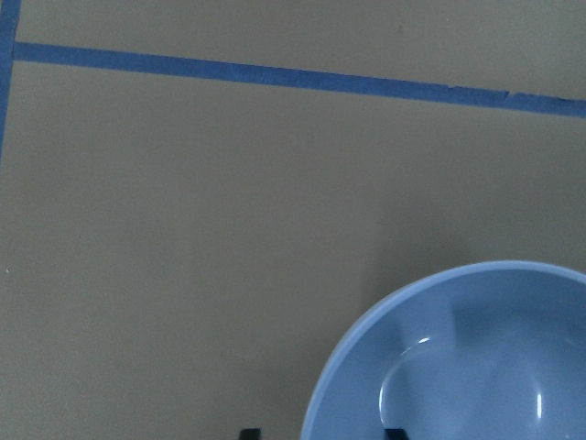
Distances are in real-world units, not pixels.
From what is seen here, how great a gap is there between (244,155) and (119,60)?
8.0 cm

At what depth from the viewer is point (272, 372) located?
216 mm

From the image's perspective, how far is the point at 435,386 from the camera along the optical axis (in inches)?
8.15

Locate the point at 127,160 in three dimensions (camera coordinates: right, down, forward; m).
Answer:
(-0.084, -0.031, 0.216)

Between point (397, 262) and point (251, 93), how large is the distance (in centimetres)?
11.5

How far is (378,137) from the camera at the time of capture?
219mm

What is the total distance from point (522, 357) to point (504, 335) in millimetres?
14

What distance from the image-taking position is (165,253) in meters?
0.216

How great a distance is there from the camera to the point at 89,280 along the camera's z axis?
0.214 meters

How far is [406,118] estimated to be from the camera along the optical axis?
0.720 ft

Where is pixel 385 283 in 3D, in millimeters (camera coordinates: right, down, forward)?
(47, 32, 217)

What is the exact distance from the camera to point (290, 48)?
0.219 metres

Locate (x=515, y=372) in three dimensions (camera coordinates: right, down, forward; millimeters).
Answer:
(108, 73, 206)

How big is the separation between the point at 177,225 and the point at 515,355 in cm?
17.8

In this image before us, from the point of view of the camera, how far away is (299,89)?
219mm

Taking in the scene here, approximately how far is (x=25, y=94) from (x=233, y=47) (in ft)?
0.356

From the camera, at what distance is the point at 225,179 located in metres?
0.217

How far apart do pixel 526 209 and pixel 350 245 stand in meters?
0.093
